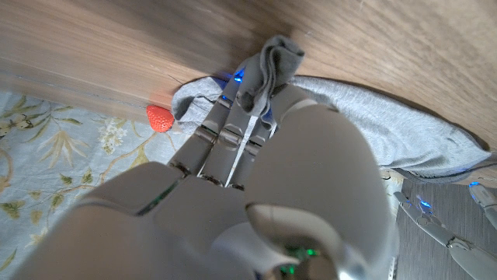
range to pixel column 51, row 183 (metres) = 0.48
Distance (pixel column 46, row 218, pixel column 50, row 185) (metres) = 0.08
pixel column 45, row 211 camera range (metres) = 0.47
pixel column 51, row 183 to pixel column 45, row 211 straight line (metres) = 0.07
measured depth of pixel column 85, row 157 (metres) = 0.51
